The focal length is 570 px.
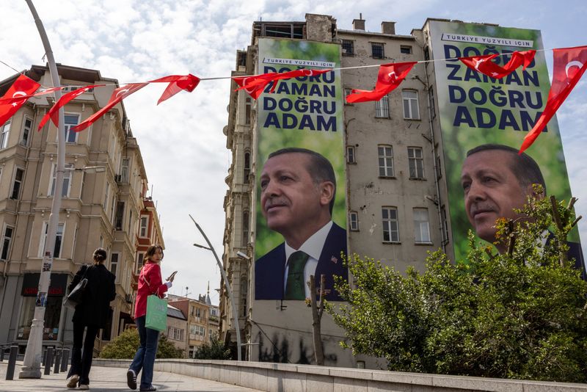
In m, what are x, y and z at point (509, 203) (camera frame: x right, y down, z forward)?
(12.49, 0.45, 32.72)

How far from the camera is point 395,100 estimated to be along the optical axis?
124ft

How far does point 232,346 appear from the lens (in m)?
38.6

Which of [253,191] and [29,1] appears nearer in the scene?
[29,1]

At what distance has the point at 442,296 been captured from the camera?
14797 millimetres

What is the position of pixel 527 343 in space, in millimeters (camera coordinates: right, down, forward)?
(5224, 3295, 12617)

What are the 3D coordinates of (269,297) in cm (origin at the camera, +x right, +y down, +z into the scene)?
(-131, 557, 3102)

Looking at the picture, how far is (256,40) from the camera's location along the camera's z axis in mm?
38219

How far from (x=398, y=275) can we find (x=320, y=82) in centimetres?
2207

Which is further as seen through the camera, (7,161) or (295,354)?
(7,161)

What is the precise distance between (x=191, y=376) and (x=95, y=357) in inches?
884

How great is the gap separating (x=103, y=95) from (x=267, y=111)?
43.6ft

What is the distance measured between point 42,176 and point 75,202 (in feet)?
8.82

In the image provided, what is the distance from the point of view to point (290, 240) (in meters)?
31.8

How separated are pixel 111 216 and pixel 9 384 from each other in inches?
1327

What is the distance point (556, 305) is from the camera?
13375mm

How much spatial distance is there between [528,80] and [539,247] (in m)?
23.4

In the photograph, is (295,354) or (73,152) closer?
(295,354)

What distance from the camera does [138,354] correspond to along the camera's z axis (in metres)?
8.38

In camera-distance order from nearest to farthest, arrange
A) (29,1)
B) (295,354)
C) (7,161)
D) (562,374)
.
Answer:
(562,374)
(29,1)
(295,354)
(7,161)

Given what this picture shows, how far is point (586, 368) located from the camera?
13039 millimetres

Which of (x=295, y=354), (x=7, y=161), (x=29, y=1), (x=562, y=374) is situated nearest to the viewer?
(x=562, y=374)

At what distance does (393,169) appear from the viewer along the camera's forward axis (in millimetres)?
35594
